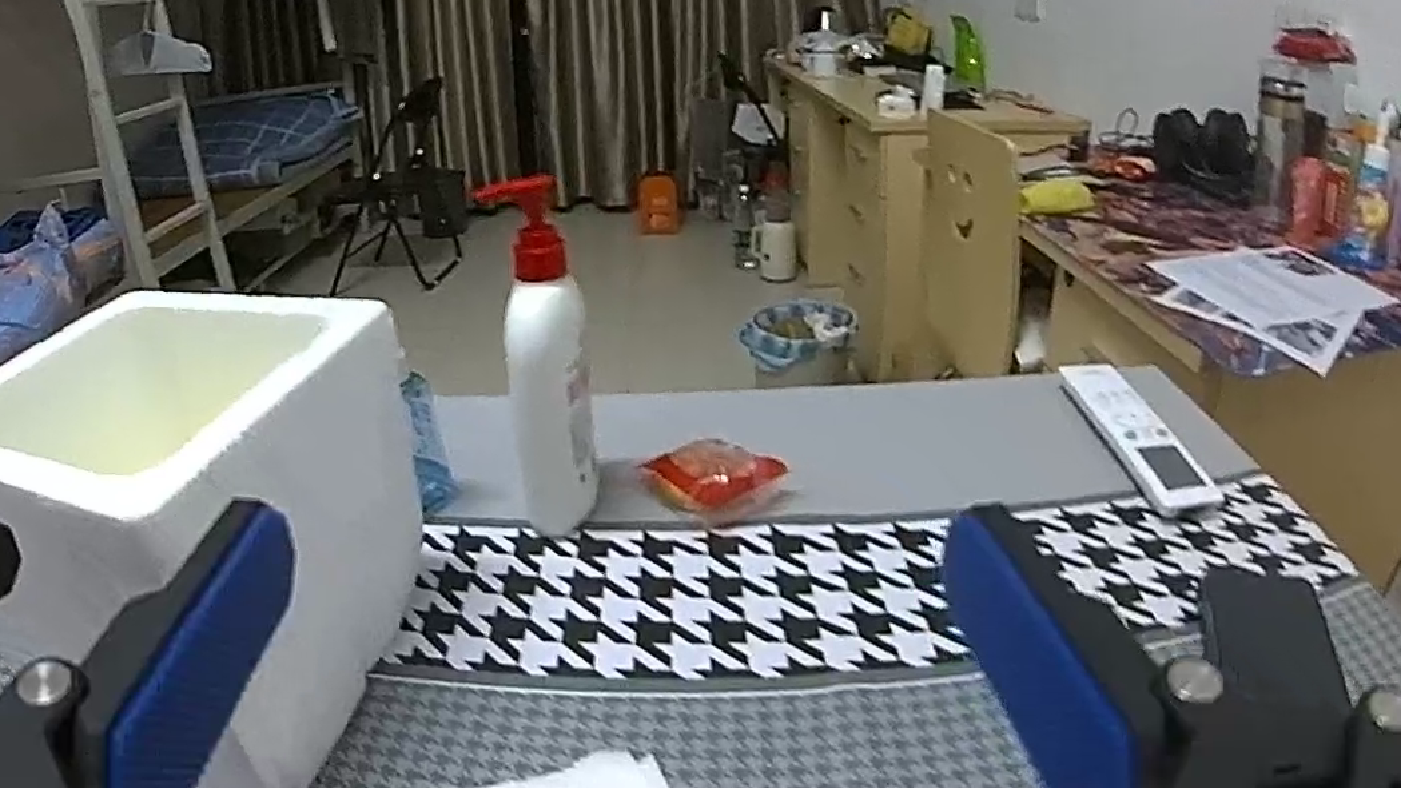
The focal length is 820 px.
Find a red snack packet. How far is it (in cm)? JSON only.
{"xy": [707, 478], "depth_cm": 46.0}
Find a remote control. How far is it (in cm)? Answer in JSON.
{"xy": [1174, 485], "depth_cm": 39.9}
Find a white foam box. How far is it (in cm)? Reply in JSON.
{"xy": [106, 442], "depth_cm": 36.2}
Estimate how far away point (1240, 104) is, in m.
1.142
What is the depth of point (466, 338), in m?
2.618
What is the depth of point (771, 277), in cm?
294.0
